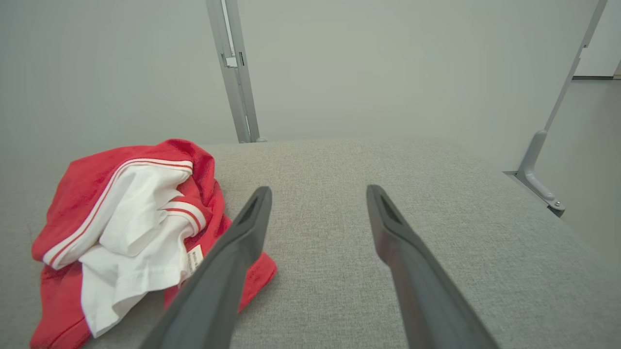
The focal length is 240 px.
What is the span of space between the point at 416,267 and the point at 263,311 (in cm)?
16.0

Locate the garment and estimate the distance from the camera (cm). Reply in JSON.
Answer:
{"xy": [126, 228], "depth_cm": 17.8}

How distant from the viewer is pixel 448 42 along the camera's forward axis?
651mm

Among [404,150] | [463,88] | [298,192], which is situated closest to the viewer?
[298,192]

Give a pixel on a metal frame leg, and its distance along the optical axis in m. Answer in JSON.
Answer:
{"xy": [531, 154], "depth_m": 0.814}

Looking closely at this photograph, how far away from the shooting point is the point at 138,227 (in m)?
0.18

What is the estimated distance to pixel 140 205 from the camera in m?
0.19

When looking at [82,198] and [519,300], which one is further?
[82,198]

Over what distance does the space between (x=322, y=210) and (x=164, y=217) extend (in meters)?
0.16

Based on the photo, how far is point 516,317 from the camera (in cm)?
17.9

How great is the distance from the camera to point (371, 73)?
696mm

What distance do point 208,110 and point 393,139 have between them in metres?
0.56

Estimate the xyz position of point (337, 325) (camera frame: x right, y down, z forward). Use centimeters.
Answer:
(2.2, 11.5, 18.0)

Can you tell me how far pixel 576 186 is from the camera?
0.86 m

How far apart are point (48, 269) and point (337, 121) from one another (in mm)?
704

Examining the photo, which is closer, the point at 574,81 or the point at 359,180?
the point at 359,180

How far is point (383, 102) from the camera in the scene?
2.423 feet

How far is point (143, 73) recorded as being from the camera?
0.68 metres

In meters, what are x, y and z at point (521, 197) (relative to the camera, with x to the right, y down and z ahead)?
(0.281, 0.031, 0.306)
